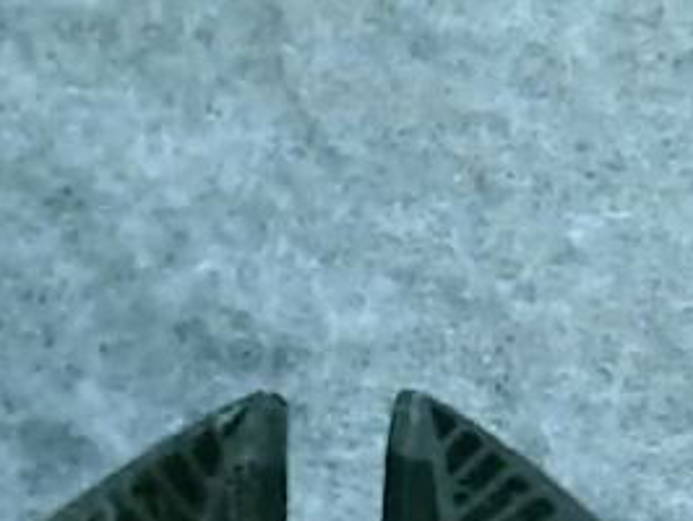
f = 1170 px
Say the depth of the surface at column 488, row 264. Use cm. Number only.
15.5
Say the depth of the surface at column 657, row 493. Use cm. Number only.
15.4
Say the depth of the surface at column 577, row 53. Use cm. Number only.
16.3
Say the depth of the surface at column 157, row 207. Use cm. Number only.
14.9
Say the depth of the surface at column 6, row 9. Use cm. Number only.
15.0
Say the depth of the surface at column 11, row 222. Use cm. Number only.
14.5
